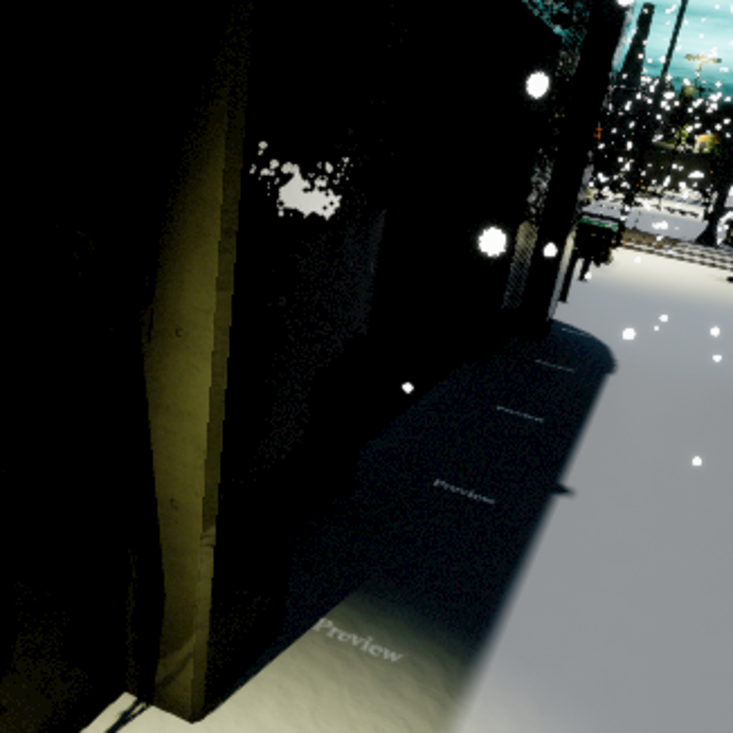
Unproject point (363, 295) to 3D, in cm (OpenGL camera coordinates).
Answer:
(-1, 53, -584)

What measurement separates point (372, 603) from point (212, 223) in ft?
10.5

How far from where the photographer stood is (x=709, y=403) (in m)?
10.9

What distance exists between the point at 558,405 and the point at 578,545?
12.0 feet

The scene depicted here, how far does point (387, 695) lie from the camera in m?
4.28

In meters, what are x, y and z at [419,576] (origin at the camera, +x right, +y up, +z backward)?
(0.43, -1.68, -5.53)

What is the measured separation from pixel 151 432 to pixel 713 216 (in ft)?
112

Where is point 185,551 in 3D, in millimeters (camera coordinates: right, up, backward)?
(-900, -947, -3553)

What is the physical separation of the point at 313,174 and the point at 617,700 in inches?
149

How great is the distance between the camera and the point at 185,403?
331cm

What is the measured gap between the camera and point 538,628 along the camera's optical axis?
513 centimetres

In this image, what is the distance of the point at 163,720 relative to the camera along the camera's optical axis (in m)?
3.87

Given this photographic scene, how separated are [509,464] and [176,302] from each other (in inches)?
210

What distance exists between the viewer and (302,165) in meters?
3.40

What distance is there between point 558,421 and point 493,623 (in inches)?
178

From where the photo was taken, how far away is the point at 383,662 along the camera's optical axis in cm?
456

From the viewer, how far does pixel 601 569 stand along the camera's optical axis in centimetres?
599

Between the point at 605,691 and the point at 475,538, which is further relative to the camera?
the point at 475,538

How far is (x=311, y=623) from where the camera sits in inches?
190
